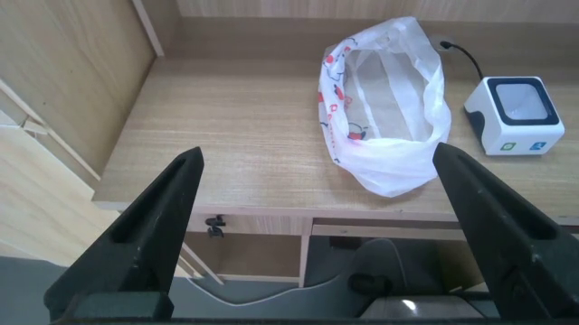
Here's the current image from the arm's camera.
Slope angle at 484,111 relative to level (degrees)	89°
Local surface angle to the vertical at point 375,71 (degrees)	86°
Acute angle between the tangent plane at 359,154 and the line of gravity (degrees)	11°
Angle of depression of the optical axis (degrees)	56°
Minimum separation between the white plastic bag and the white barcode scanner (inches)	1.6 inches
